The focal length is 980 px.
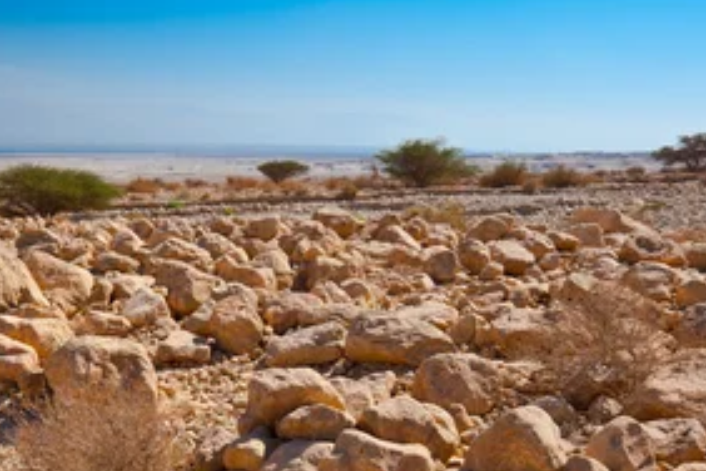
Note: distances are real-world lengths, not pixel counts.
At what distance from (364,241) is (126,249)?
10.5 feet

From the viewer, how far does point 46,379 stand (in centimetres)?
552

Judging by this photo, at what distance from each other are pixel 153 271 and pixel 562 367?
419 cm

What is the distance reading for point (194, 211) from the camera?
832 inches

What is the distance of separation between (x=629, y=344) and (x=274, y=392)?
7.73ft

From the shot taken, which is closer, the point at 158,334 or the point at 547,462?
the point at 547,462

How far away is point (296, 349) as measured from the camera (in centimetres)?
643

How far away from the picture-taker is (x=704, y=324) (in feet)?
22.7

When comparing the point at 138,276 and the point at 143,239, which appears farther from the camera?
the point at 143,239

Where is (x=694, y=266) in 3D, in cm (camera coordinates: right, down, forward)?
(343, 34, 1047)

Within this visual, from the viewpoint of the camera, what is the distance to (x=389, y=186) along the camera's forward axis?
113 ft

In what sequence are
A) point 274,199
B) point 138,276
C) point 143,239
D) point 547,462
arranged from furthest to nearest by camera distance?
point 274,199 → point 143,239 → point 138,276 → point 547,462

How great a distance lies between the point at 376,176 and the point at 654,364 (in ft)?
105

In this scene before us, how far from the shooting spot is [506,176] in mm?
33592

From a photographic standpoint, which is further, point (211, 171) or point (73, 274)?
point (211, 171)

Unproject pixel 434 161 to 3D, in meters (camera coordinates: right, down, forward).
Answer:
(2.65, -2.42, 33.80)

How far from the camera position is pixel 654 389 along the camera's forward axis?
5.45 meters

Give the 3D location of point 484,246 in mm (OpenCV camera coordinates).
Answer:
(1299, 126, 10142)

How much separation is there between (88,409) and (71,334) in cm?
223

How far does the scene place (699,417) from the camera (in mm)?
5275

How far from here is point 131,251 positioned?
942 centimetres

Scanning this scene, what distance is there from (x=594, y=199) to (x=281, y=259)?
1611 cm

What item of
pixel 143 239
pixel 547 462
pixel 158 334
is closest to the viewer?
pixel 547 462
